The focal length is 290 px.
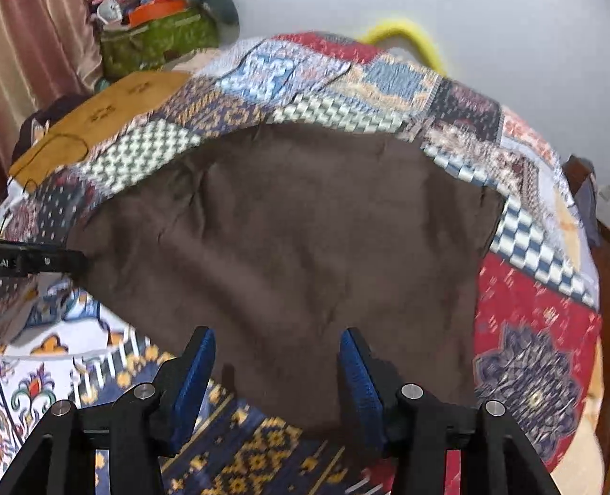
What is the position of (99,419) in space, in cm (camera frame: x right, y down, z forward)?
(-5.5, 4.7, 5.5)

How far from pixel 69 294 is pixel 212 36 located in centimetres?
167.3

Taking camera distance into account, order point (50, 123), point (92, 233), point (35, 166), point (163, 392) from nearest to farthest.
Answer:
point (163, 392), point (92, 233), point (35, 166), point (50, 123)

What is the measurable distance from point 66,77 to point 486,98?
5.994 feet

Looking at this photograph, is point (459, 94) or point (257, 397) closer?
point (257, 397)

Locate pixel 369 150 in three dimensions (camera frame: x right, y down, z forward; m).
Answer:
(0.061, -0.091, 0.262)

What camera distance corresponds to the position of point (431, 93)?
1.569 ft

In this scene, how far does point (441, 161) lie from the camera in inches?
10.58

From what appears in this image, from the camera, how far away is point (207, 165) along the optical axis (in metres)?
0.254

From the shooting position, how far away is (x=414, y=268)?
177 millimetres

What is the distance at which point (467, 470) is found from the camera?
53mm

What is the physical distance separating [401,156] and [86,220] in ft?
0.949

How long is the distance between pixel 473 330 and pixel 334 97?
0.419m

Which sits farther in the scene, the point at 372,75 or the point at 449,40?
the point at 449,40

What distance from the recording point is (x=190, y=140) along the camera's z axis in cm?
43.6

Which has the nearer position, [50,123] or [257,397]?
[257,397]

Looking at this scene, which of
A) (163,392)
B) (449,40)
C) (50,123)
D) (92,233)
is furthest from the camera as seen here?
(449,40)

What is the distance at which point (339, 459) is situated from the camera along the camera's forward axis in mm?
134

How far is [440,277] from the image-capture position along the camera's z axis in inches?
6.92

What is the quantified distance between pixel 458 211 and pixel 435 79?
447 millimetres

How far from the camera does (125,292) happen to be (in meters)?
0.167

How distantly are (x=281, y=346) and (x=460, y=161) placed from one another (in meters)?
0.262

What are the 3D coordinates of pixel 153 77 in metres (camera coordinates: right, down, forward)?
(-0.419, -0.504, 0.663)
